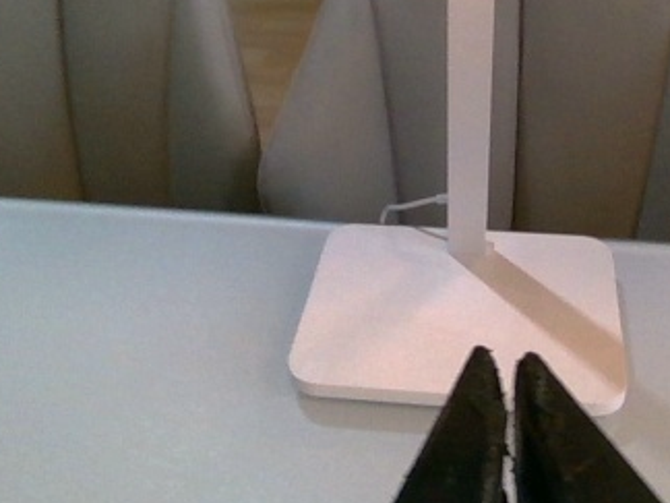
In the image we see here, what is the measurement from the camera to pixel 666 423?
1.699 ft

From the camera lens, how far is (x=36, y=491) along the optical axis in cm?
51.8

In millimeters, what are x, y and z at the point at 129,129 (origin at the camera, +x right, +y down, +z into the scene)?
(-214, -129, 890)

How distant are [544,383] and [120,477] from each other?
0.47m

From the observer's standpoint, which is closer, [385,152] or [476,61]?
[476,61]

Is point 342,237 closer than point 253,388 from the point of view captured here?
No

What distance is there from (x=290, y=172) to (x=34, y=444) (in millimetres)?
333

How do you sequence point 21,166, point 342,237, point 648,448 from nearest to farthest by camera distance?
point 648,448
point 342,237
point 21,166

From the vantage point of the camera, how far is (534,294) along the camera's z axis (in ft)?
1.92

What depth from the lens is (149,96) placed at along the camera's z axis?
86.7cm

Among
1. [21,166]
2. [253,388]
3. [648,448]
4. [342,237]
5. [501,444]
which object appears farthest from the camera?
[21,166]

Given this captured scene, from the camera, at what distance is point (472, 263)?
0.61m

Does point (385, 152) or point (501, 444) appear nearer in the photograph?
point (501, 444)

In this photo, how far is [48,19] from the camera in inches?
34.66

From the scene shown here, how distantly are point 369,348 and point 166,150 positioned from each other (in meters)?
0.41

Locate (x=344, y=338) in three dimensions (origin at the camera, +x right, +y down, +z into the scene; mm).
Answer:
(7, 59, 570)

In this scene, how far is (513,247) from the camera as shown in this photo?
2.053 feet

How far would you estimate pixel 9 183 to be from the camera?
36.74 inches

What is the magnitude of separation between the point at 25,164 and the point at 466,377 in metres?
0.91

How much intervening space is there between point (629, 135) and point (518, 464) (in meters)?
0.75

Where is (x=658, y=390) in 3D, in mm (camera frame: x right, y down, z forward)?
(217, 94, 538)

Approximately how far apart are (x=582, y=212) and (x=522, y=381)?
2.571ft

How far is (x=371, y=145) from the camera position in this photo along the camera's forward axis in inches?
31.58
